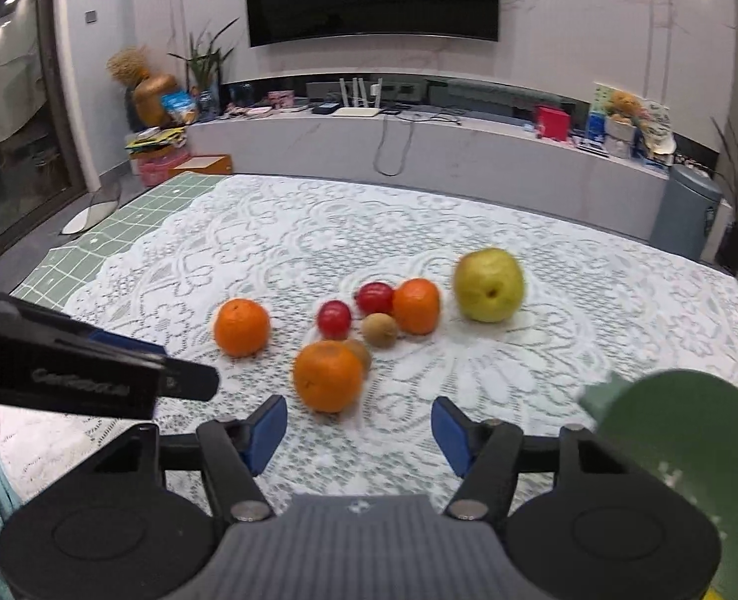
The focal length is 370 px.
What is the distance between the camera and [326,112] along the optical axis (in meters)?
1.59

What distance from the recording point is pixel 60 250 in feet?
1.48

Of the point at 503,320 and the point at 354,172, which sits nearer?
the point at 503,320

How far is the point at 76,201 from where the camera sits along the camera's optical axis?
1956mm

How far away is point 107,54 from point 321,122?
1.85 metres

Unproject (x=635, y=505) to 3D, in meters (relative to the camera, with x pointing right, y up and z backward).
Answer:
(0.050, -0.037, -0.048)

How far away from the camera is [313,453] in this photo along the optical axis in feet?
0.73

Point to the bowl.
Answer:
[684,428]

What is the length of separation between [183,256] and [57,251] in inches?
11.42

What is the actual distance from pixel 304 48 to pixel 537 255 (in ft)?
5.82

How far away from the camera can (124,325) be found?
320mm

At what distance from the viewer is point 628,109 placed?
3.813ft

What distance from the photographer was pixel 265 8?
138.6 cm

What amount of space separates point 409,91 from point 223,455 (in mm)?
1822

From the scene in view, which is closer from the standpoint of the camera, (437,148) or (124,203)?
(437,148)

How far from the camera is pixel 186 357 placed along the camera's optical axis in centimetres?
28.8

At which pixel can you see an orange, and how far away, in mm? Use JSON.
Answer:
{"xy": [328, 376], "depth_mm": 226}

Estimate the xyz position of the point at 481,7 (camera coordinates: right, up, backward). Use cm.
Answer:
(47.4, 121.9, -113.8)
